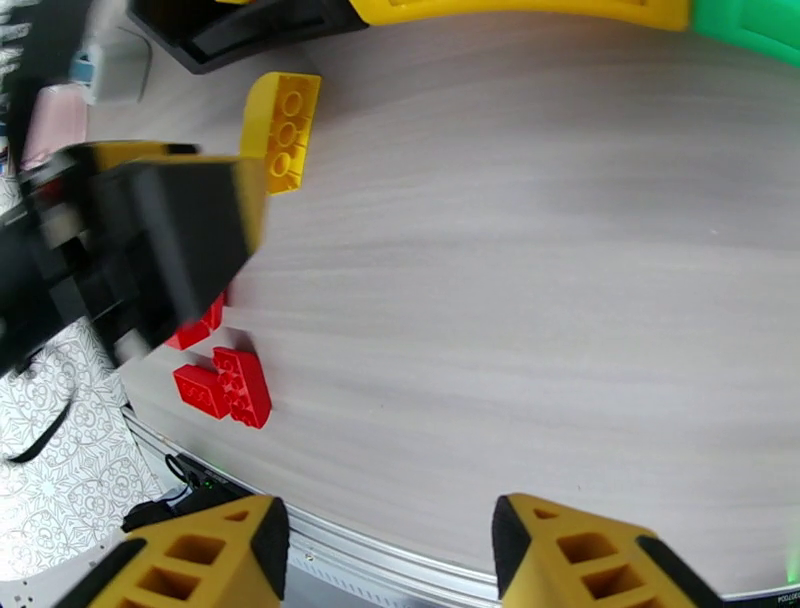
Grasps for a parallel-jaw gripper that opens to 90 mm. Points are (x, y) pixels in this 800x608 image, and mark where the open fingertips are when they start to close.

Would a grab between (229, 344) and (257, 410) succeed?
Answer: No

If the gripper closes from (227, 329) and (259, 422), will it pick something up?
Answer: Yes

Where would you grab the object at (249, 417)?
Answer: [[236, 333], [267, 427]]

